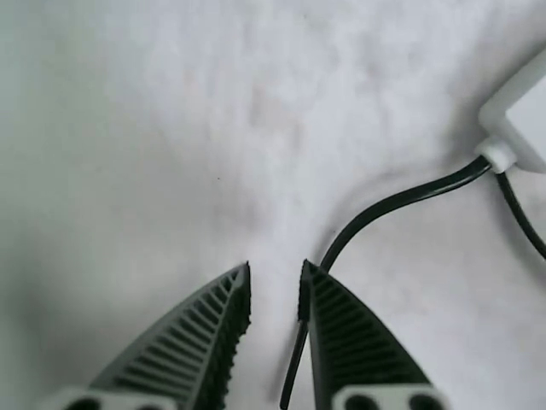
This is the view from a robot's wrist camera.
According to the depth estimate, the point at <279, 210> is 0.145 m from the camera.
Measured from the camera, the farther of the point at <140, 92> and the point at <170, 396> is the point at <140, 92>.
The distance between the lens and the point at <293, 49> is 0.133 m.
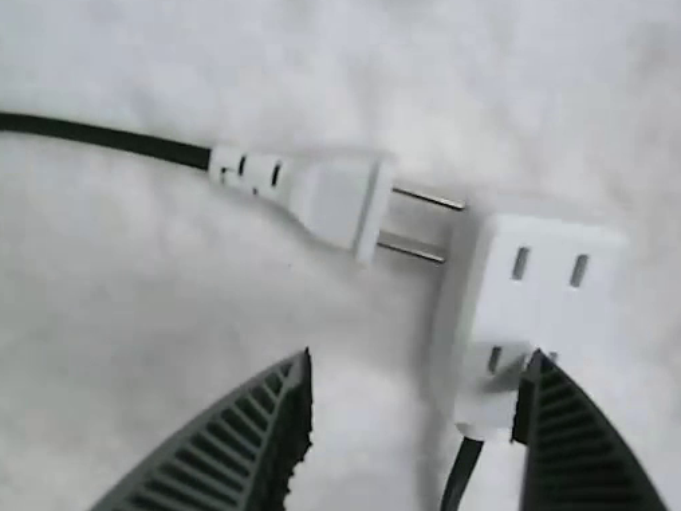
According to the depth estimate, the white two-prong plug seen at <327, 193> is 0.125 m from the camera.
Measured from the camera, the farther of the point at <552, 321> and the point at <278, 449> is the point at <552, 321>.
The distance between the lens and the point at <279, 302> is 0.146 m.
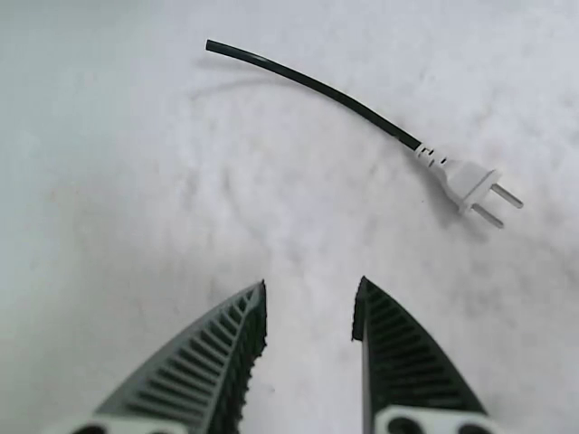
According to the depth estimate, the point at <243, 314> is 0.110 m from the camera.
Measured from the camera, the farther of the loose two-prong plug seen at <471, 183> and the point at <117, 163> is the point at <117, 163>.
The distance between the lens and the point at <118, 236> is 0.214 m.
